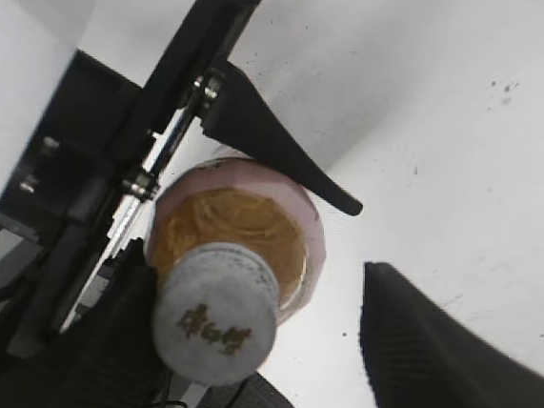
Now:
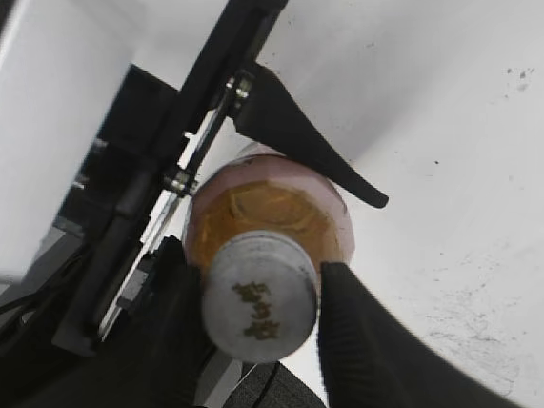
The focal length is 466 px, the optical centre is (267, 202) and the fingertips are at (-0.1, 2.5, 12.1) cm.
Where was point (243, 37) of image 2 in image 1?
[215, 33]
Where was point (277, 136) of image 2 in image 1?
[246, 140]
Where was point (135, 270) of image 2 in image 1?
[95, 276]
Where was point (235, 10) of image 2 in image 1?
[206, 5]
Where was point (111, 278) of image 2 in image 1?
[69, 285]
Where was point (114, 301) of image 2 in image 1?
[74, 308]
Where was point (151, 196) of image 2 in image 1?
[110, 200]
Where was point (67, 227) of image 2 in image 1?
[19, 231]
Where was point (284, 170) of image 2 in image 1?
[253, 176]
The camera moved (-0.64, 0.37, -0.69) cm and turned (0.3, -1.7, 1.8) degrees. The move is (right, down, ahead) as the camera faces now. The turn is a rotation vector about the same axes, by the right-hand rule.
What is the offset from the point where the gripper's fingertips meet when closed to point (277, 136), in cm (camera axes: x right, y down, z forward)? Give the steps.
In image 1: (246, 140)
Lens distortion: small
Corrected for the turn = (246, 140) rotated by (-0.3, 1.7, -1.8) degrees = (258, 143)
Shift in x = 258 − 277 = -19 px
Pixels from centre = 258 − 267 = -9 px
Depth = (focal length × move right − pixels from centre × move ahead) ÷ shift = (466 × (-0.64) − (-9) × (-0.69)) ÷ (-19) = (-298.24 − 6.21) ÷ (-19) = -304.45 ÷ (-19) = 16.0 cm
Right of the camera = (x − centre x) × depth ÷ focal length = (277 − 267) × 16.0 ÷ 466 = 0.3 cm
Down from the camera = (y − centre y) × depth ÷ focal length = (136 − 202) × 16.0 ÷ 466 = -2.3 cm
Offset = (right, down, depth) − fingertips = (0.3, -2.3, 16.0) − (-0.1, 2.5, 12.1) = (0.4, -4.8, 3.9) cm
Would closing now pinch that exact spot? no
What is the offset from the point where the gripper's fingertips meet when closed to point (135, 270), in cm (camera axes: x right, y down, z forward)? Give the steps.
In image 1: (95, 276)
Lens distortion: small
Corrected for the turn = (95, 276) rotated by (-0.3, 1.7, -1.8) degrees = (113, 283)
Shift in x = 113 − 135 = -22 px
Pixels from centre = 113 − 267 = -154 px
Depth = (focal length × move right − pixels from centre × move ahead) ÷ shift = (466 × (-0.64) − (-154) × (-0.69)) ÷ (-22) = (-298.24 − 106.26) ÷ (-22) = -404.5 ÷ (-22) = 18.4 cm
Right of the camera = (x − centre x) × depth ÷ focal length = (135 − 267) × 18.4 ÷ 466 = -5.2 cm
Down from the camera = (y − centre y) × depth ÷ focal length = (270 − 202) × 18.4 ÷ 466 = 2.7 cm
Offset = (right, down, depth) − fingertips = (-5.2, 2.7, 18.4) − (-0.1, 2.5, 12.1) = (-5.1, 0.2, 6.3) cm
Would closing now pinch that exact spot? no
